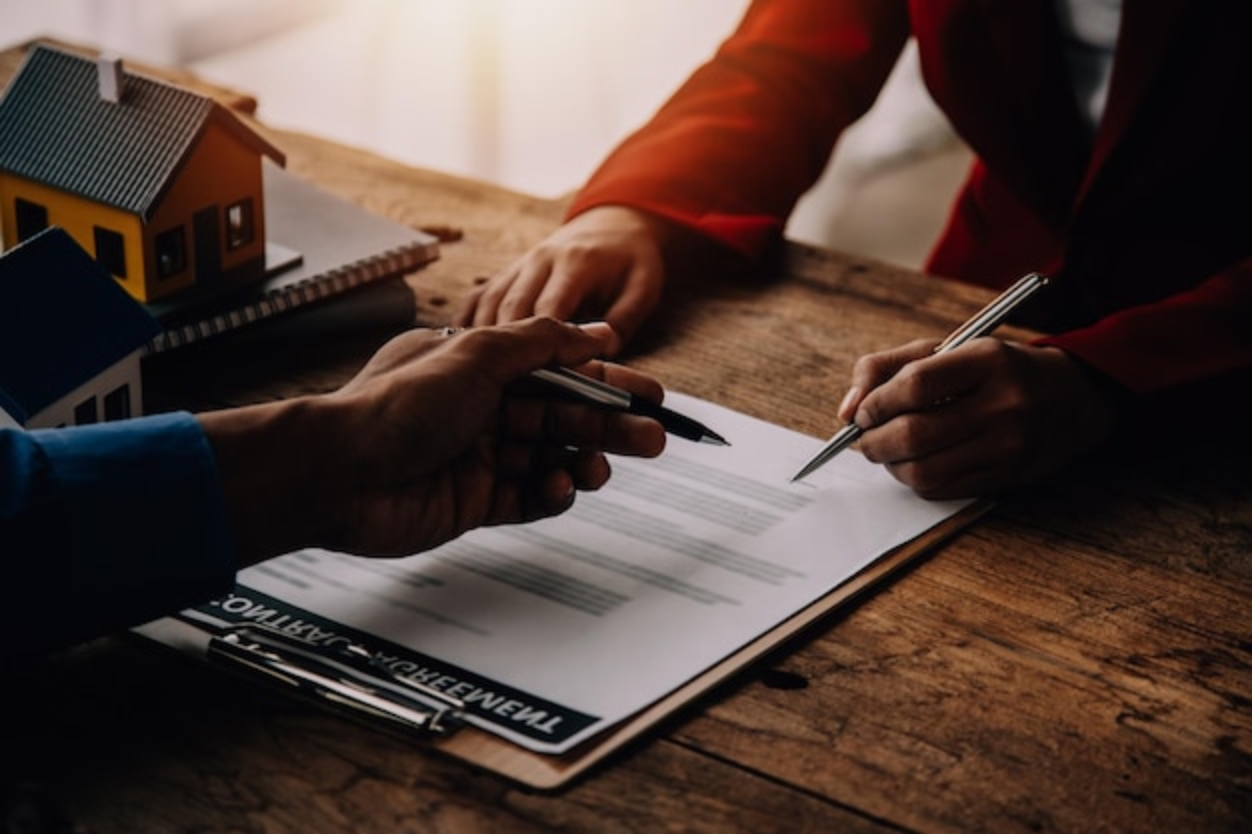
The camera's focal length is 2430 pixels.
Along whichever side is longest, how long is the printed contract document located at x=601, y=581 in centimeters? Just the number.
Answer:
31.5
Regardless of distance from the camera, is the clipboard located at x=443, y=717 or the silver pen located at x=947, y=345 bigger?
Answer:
clipboard
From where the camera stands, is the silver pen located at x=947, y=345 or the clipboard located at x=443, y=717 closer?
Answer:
clipboard
